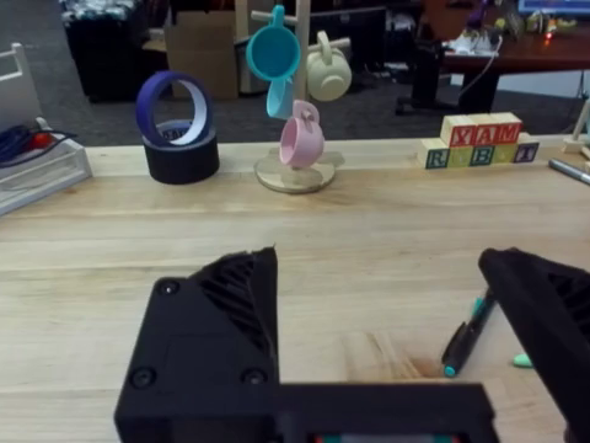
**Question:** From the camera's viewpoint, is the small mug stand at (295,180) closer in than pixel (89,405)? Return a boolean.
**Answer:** False

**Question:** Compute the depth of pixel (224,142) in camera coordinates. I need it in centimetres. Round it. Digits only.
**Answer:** 264

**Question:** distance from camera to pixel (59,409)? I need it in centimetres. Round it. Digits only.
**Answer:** 31

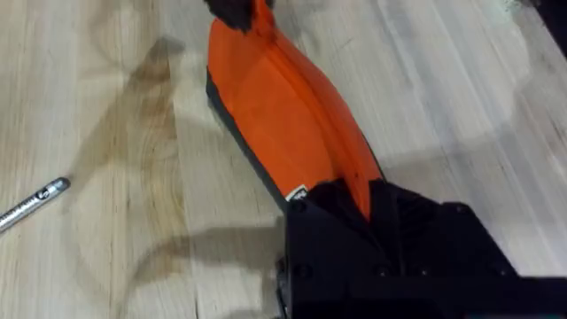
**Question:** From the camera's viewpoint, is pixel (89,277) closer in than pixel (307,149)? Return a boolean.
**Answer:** False

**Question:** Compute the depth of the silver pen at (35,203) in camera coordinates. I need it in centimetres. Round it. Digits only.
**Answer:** 27

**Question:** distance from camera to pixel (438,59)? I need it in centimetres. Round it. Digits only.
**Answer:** 32

